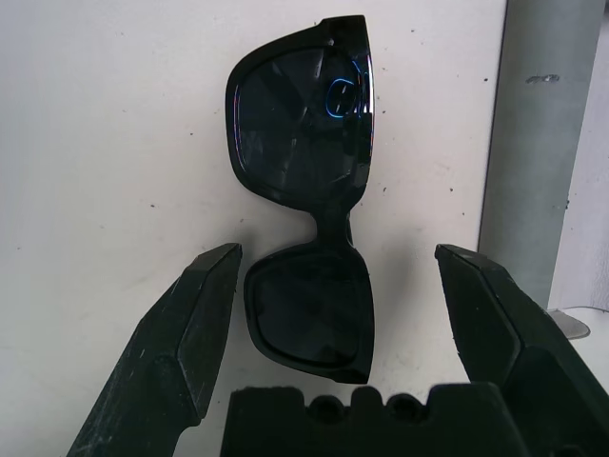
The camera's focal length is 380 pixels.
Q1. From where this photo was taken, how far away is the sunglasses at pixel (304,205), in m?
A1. About 0.136 m from the camera.

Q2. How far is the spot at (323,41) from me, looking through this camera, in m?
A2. Somewhere near 0.121 m.

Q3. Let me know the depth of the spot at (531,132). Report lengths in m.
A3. Around 0.143 m.

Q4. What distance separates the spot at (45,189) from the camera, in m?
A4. That's 0.128 m.

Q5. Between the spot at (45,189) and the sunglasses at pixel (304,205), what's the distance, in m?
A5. About 0.091 m apart.

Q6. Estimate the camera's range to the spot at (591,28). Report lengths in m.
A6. I'd estimate 0.128 m.

